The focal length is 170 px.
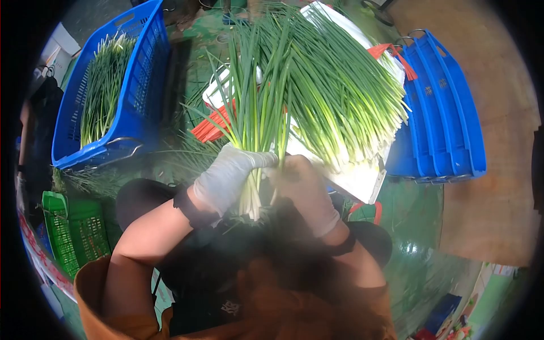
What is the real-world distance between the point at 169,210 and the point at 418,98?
2.665ft

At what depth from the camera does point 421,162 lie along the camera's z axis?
19.93 inches

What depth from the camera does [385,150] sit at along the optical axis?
1.207 feet

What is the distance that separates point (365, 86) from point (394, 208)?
768 mm

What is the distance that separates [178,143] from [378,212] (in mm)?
1000

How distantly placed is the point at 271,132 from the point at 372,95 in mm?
309

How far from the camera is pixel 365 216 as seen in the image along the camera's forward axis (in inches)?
30.76

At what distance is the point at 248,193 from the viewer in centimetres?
26.7

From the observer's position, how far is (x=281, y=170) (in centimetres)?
27.1

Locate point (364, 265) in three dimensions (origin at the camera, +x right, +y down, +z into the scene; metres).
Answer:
(0.138, 0.159, 0.237)

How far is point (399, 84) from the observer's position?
467 millimetres

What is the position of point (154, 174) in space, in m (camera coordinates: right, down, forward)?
(-0.556, 0.017, 0.610)

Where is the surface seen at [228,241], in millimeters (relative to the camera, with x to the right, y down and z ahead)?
(-114, 152, 340)

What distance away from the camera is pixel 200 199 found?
20.7cm

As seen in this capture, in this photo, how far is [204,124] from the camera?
0.980ft

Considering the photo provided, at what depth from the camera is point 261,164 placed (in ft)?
0.807
